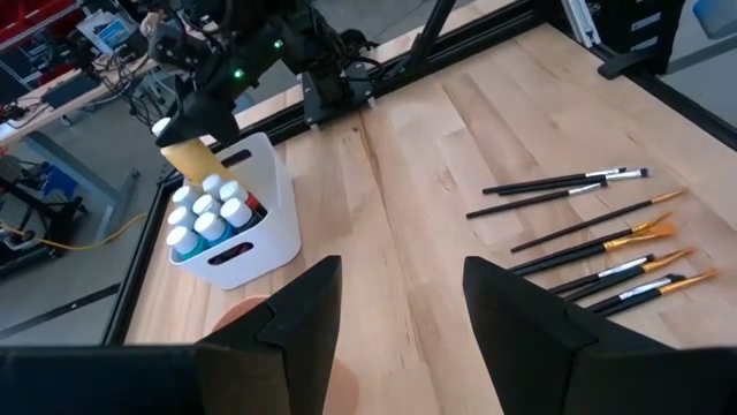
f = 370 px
camera-to-point <123, 197> distance (mm): 2639
point <20, 256> depth estimate (mm): 2386
point <247, 28> observed depth (mm): 417
Distance (point <323, 201>, point <20, 256>) (mm): 2903
point <123, 197> to point <347, 257> dist (mm): 2807
point <347, 257> depth (from camera) (mm): 442
point <669, 323> ↔ point <494, 97> distance (mm): 349
distance from camera to point <669, 323> (mm): 279
